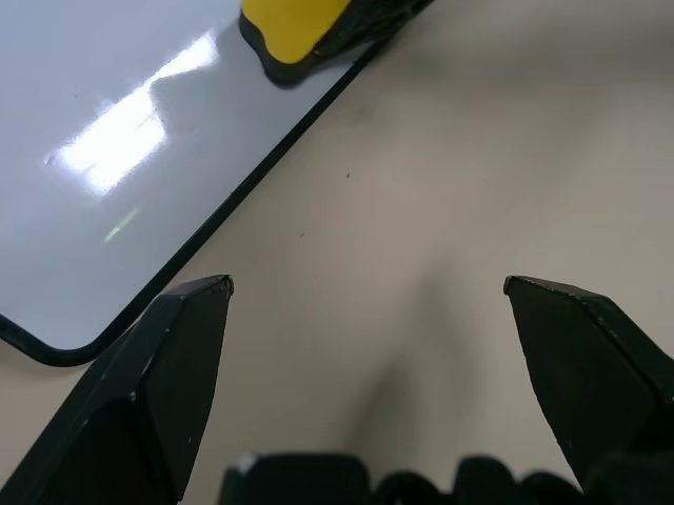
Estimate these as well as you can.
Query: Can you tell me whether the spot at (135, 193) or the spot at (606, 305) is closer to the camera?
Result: The spot at (606, 305).
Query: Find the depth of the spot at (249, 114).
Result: About 0.17 m.
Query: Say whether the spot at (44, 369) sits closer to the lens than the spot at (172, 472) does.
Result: No.
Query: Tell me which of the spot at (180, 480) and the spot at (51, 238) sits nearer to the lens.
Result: The spot at (180, 480).
